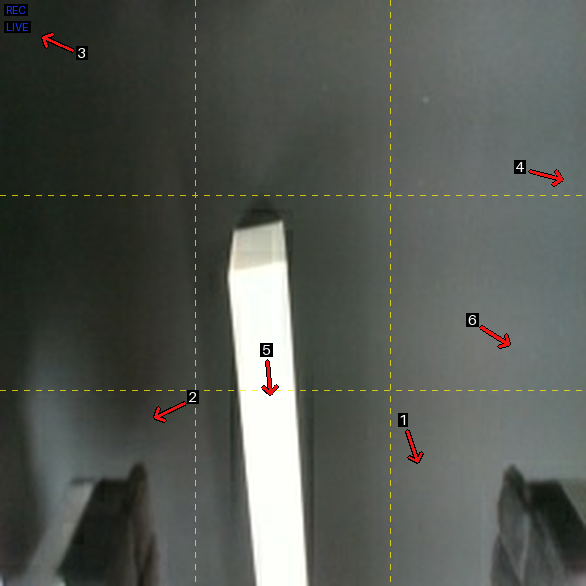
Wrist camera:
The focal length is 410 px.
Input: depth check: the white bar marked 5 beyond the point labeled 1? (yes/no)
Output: No
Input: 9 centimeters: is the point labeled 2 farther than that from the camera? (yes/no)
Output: Yes
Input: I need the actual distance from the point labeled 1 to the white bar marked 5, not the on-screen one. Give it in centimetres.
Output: 8.8 centimeters
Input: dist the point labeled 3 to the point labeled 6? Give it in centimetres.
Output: 20.9 centimeters
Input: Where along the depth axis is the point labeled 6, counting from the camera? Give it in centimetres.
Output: 19.6 centimeters
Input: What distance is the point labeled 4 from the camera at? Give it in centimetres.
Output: 18.1 centimeters
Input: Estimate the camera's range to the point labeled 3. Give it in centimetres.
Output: 15.2 centimeters
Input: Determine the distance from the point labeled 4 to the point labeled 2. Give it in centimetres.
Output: 18.9 centimeters
